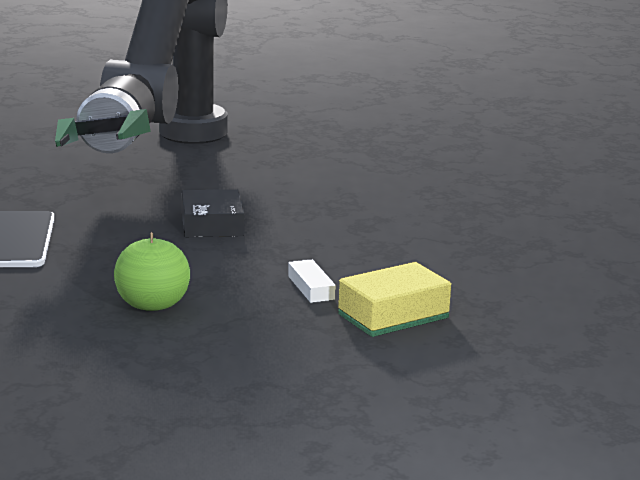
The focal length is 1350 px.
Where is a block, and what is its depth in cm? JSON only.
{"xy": [311, 281], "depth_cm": 142.6}
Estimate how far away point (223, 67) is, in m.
2.301
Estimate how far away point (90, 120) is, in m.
1.552
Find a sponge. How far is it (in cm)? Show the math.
Pixel: (394, 299)
Edge pixels: (338, 311), (450, 287)
Span in the image = √((450 − 338)² + (311 − 287)²) = 115 px
True span ≈ 11.8 cm
Distance = focal length × true span / span in the image = 1350 × 11.8 / 115 = 138.5 cm
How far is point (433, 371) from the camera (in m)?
1.280
